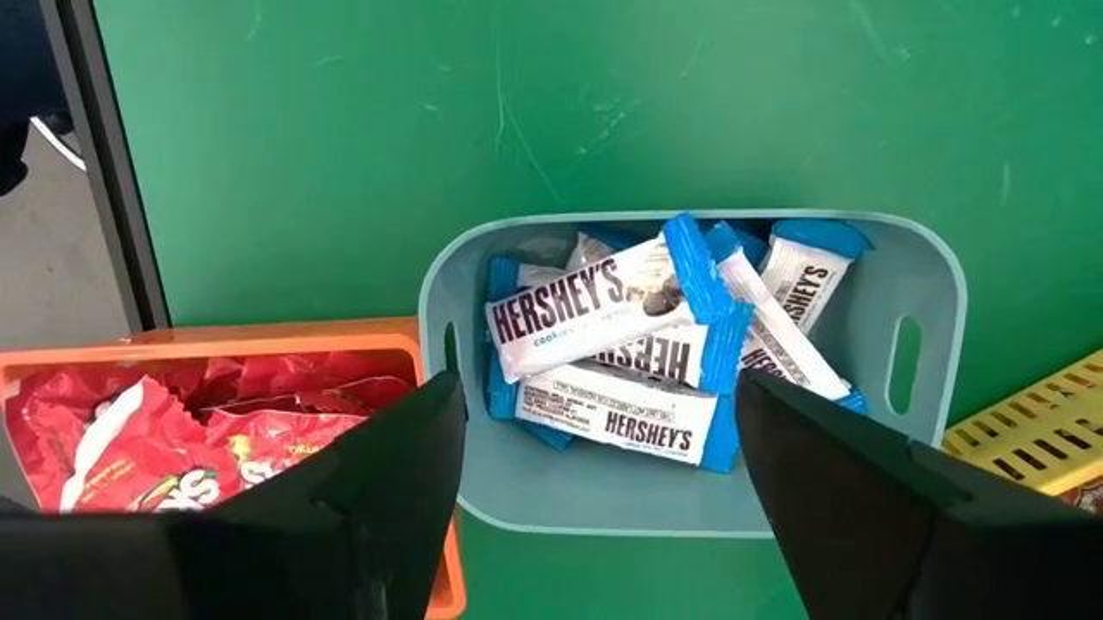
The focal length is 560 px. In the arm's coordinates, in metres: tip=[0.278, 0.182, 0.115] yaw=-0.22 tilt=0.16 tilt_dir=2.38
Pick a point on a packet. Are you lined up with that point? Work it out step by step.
Packet: at (817, 247)
Spot straight below the gripper: (615, 301)
Offset right in the image: about 0.066 m
Offset up in the image: about 0.017 m
Image right, in the arm's axes = (cos(yaw), sin(yaw)) = (cos(-0.22), sin(-0.22)) = (0.976, -0.218)
Image up, in the arm's axes = (-sin(yaw), cos(yaw)) = (0.218, 0.976)
Move = offset right * image right + offset up * image up = 0.066 * (0.976, -0.218) + 0.017 * (0.218, 0.976) = (0.068, 0.002) m
New position = tip + move = (0.278, 0.182) + (0.068, 0.002) = (0.346, 0.184) m
Length of the move = sqrt(0.068^2 + 0.002^2) = 0.068 m
Lined up (within 0.02 m)? 0.068 >= 0.02, so no
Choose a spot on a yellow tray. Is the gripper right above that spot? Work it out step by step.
Yellow tray: at (1031, 440)
Spot straight below the gripper: (615, 301)
Offset right in the image: about 0.146 m
Offset up in the image: about -0.049 m
Image right, in the arm's axes = (cos(yaw), sin(yaw)) = (cos(-0.22), sin(-0.22)) = (0.976, -0.218)
Image up, in the arm's axes = (-sin(yaw), cos(yaw)) = (0.218, 0.976)
Move = offset right * image right + offset up * image up = 0.146 * (0.976, -0.218) + (-0.049) * (0.218, 0.976) = (0.132, -0.080) m
New position = tip + move = (0.278, 0.182) + (0.132, -0.080) = (0.410, 0.102) m
Length of the move = sqrt(0.132^2 + (-0.080)^2) = 0.154 m
Lined up (within 0.02 m)? 0.154 >= 0.02, so no
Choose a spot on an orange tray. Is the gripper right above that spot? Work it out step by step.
Orange tray: at (385, 336)
Spot straight below the gripper: (615, 301)
Offset right in the image: about -0.070 m
Offset up in the image: about -0.008 m
Image right, in the arm's axes = (cos(yaw), sin(yaw)) = (cos(-0.22), sin(-0.22)) = (0.976, -0.218)
Image up, in the arm's axes = (-sin(yaw), cos(yaw)) = (0.218, 0.976)
Move = offset right * image right + offset up * image up = -0.070 * (0.976, -0.218) + (-0.008) * (0.218, 0.976) = (-0.070, 0.007) m
New position = tip + move = (0.278, 0.182) + (-0.070, 0.007) = (0.208, 0.189) m
Length of the move = sqrt((-0.070)^2 + 0.007^2) = 0.070 m
Lined up (within 0.02 m)? 0.070 >= 0.02, so no
